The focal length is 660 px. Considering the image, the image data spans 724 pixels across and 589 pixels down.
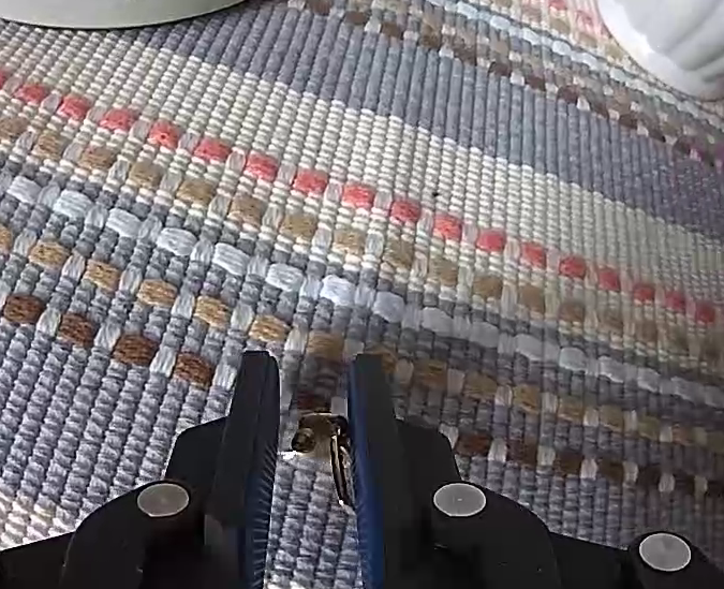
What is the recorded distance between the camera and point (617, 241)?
7.43 inches

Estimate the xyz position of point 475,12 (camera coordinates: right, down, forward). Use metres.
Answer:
(0.042, -0.100, 0.219)

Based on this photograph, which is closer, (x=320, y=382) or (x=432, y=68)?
(x=320, y=382)

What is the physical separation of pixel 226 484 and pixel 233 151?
10.1 centimetres

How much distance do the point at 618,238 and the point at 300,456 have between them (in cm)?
11.6

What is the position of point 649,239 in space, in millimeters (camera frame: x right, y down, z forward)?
(90, -15, 193)

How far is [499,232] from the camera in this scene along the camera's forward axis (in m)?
0.176

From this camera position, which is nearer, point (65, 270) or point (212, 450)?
point (212, 450)

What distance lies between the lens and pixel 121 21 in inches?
6.35

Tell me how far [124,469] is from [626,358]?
0.129 meters

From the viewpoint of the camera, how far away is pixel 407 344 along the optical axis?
152mm

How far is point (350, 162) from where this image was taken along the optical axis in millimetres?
171

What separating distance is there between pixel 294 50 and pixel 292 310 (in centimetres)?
8.4

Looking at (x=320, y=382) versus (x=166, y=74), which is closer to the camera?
(x=320, y=382)

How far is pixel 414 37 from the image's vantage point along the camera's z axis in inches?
7.93

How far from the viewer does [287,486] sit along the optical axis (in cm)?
13.0

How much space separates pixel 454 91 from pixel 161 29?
91 millimetres

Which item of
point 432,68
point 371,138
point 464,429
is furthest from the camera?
point 432,68

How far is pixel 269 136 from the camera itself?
16.7cm

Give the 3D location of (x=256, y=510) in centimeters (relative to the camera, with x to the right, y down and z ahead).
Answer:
(-1.3, 2.9, 8.4)

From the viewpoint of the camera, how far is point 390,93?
187 millimetres

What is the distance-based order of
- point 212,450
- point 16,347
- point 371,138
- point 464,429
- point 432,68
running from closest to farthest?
1. point 212,450
2. point 16,347
3. point 464,429
4. point 371,138
5. point 432,68

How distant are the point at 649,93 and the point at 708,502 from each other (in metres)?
0.154
